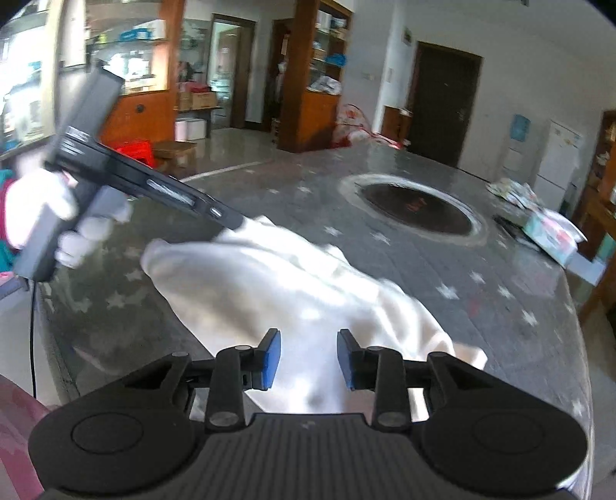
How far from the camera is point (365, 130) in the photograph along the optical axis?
10.928 feet

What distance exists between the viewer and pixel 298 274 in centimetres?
25.7

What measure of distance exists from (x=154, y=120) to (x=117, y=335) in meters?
2.166

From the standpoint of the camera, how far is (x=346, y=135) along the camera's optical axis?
342.4 centimetres

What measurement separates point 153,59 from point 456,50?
4.025 m

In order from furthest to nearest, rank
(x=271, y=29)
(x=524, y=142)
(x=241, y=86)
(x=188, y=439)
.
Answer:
(x=241, y=86), (x=271, y=29), (x=524, y=142), (x=188, y=439)

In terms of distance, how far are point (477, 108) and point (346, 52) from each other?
2061 mm

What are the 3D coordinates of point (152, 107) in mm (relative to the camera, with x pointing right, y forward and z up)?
(-1154, 1665, 1189)

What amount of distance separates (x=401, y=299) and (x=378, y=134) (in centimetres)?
367.6

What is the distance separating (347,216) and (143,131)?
201.5cm

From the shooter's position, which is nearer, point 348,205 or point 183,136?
point 348,205

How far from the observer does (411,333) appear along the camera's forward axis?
213mm

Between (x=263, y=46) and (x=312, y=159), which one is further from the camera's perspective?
(x=263, y=46)

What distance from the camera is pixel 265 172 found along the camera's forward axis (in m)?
0.559

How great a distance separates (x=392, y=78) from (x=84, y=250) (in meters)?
4.237

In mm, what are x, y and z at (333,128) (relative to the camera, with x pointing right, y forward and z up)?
(369, 3676, 1930)

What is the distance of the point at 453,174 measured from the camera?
84.9cm

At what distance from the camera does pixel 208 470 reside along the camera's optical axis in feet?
0.121

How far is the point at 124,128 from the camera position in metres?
1.557

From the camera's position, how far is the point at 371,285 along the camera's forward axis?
0.826 ft

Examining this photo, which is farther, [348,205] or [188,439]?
[348,205]

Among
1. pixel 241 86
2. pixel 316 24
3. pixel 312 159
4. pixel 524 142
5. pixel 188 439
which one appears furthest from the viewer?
pixel 241 86

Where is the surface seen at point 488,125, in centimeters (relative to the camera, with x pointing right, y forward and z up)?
(265.8, 320.8, 206.2)
